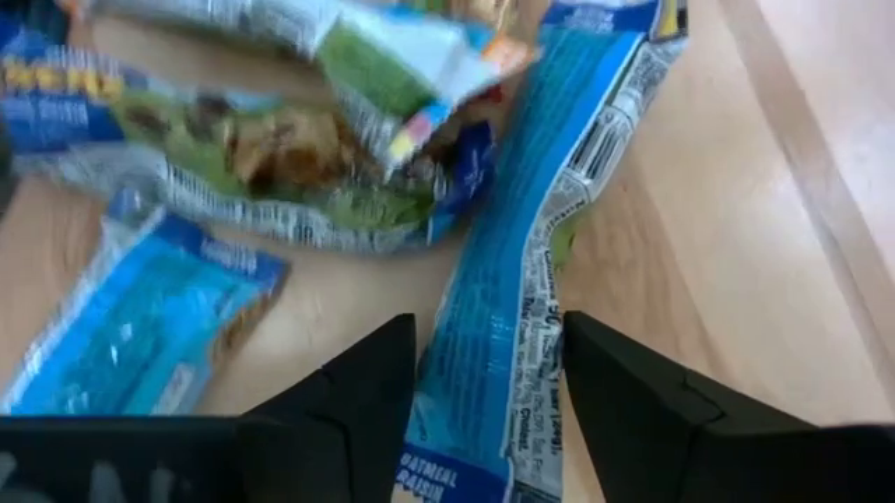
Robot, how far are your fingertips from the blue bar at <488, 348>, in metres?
0.018m.
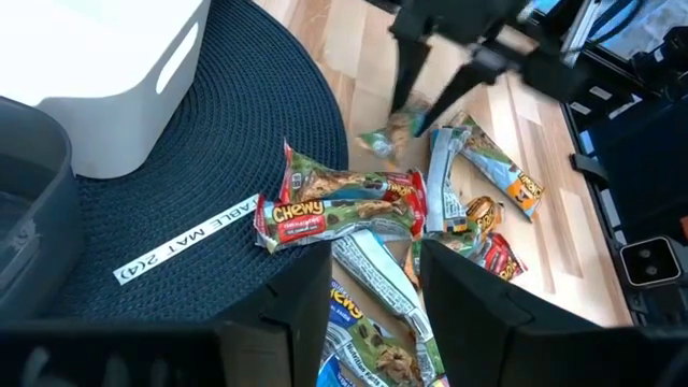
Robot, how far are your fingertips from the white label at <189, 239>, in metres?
0.147m.
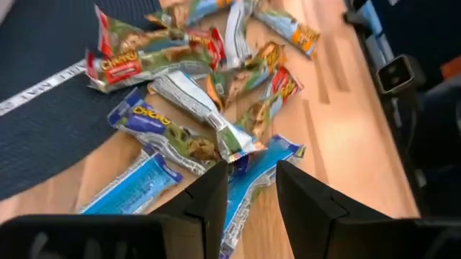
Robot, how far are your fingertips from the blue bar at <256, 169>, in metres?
0.099m.
